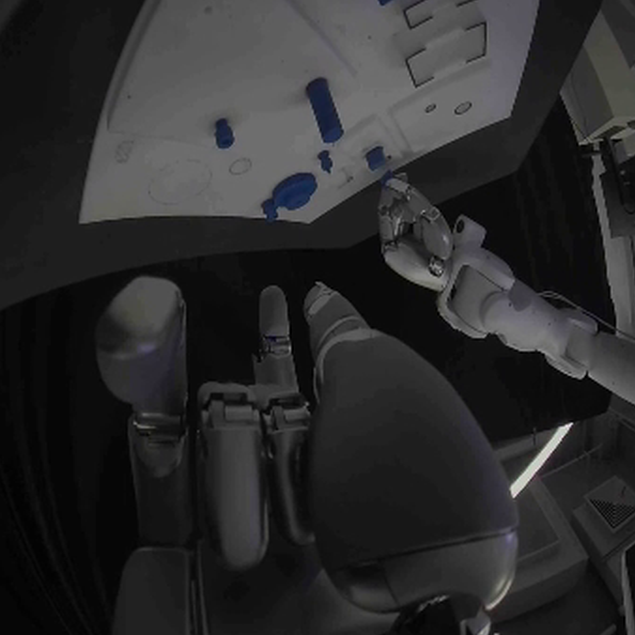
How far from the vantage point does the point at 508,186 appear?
102.6cm

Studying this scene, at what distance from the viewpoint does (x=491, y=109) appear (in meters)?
0.25

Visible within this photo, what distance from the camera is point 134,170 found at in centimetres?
17.1

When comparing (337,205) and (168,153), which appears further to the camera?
(337,205)

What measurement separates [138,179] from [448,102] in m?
0.32

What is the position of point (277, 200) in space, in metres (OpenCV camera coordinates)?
(-0.053, -0.125, 0.322)

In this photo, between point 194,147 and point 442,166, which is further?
point 442,166

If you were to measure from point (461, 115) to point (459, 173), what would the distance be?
0.917ft

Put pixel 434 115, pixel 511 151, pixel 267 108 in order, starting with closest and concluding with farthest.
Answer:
pixel 267 108
pixel 434 115
pixel 511 151

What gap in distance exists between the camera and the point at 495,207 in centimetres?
105.2

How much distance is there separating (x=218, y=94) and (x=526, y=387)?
4.864 ft

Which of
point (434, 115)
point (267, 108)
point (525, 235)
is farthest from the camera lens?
point (525, 235)

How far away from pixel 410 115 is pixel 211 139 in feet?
0.68

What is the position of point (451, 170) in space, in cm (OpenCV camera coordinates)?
(27.9, -25.9, 46.3)

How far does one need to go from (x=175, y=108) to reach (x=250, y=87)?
5.0 centimetres

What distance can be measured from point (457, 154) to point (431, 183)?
0.12 meters

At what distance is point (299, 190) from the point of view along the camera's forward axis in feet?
1.05

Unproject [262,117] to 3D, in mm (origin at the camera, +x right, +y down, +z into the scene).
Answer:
(-44, -128, 177)

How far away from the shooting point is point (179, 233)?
31.7 cm

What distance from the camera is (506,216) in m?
1.04

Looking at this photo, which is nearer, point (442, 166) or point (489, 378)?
point (442, 166)

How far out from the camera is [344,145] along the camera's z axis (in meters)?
0.27

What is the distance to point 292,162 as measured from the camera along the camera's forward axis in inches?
11.03
